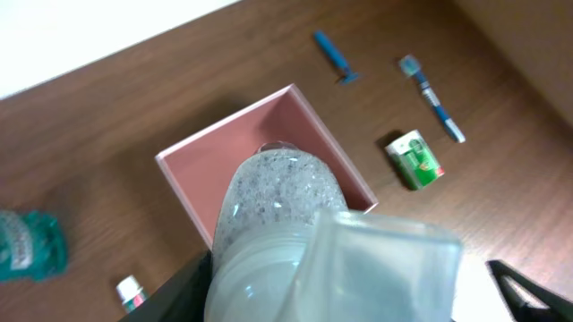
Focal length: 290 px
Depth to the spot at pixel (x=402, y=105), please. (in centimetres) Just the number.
53.1
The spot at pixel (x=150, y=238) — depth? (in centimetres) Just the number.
38.5
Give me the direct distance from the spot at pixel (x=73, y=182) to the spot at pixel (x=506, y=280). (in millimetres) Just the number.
521
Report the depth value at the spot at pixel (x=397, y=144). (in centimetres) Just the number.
47.2
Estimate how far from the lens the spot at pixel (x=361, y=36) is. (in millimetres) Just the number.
561
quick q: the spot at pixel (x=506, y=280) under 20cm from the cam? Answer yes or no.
No
